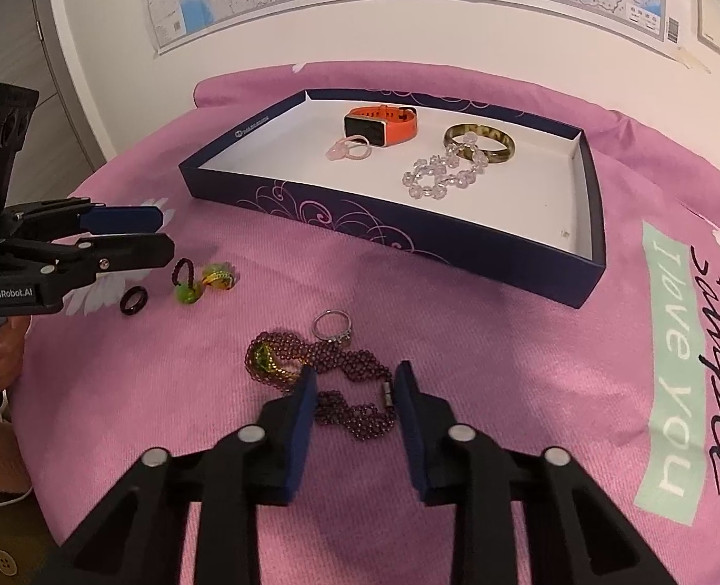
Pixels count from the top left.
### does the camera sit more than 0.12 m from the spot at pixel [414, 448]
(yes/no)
No.

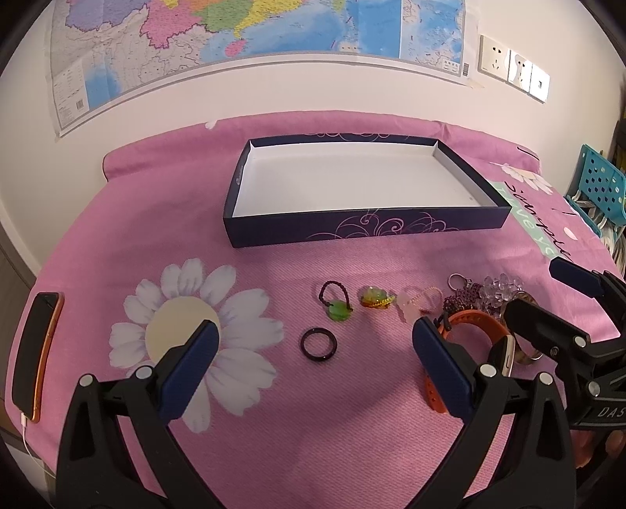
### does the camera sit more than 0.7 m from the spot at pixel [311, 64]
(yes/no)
No.

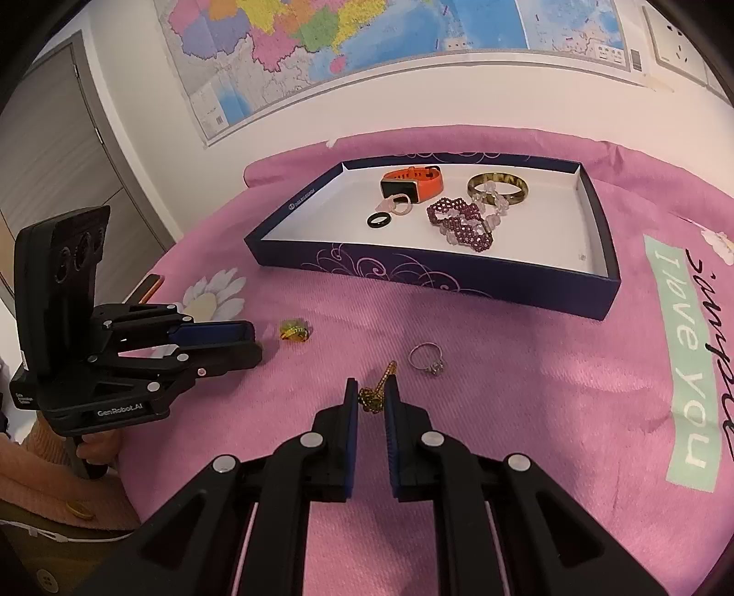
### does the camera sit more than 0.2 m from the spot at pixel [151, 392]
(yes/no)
No.

